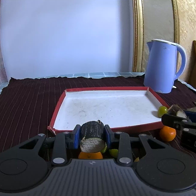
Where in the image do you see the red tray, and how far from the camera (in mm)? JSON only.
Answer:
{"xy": [108, 108], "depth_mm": 343}

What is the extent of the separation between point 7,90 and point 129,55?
0.861 m

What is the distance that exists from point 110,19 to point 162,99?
0.691m

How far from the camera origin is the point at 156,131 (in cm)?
25.4

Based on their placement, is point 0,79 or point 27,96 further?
point 0,79

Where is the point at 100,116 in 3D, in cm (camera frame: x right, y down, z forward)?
(0.7, 5.2, 30.7)

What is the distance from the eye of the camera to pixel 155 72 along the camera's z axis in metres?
0.440

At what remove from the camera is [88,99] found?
1.266 ft

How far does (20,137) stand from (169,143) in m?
0.364

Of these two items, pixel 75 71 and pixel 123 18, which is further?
pixel 75 71

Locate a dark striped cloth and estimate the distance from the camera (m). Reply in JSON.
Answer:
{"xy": [18, 113], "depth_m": 0.306}

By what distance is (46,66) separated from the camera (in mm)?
876

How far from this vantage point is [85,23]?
0.721m

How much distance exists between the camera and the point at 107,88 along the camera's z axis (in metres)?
0.392

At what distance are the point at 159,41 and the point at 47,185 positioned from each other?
0.521m

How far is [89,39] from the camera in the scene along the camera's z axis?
78.3cm

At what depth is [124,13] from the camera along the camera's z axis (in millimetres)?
673

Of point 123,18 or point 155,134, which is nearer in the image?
point 155,134

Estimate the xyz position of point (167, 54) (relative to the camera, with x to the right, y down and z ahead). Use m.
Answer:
(0.294, -0.184, 0.383)
